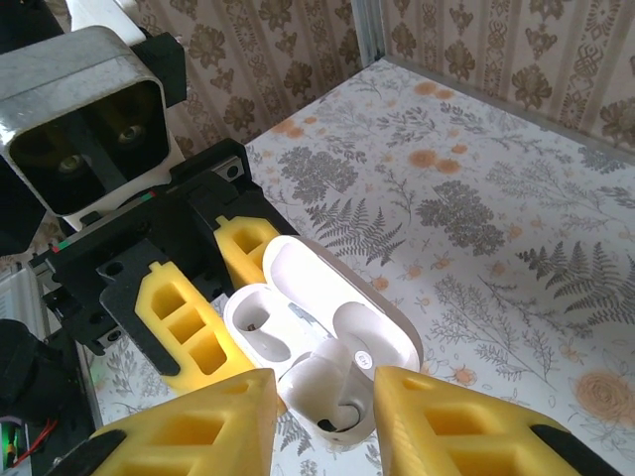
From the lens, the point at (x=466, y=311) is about 42 centimetres away.
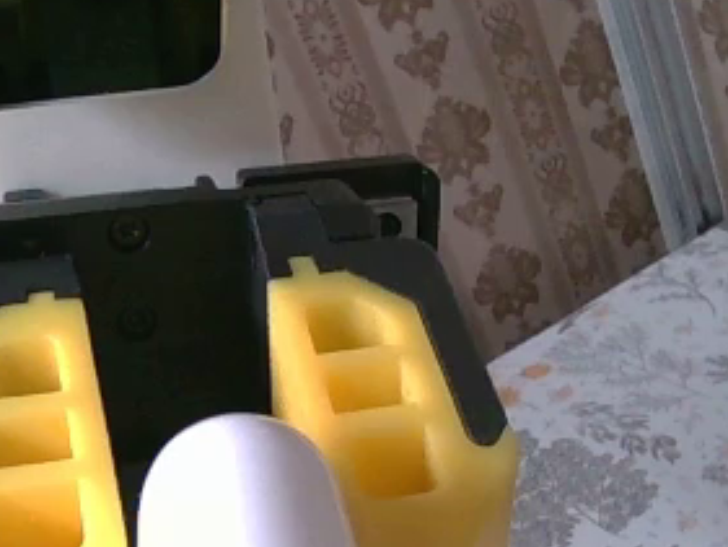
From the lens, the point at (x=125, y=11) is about 14 centimetres away.
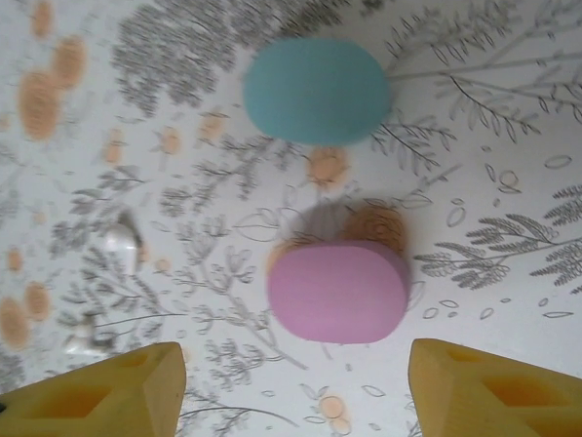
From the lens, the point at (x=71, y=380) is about 7 centimetres away.
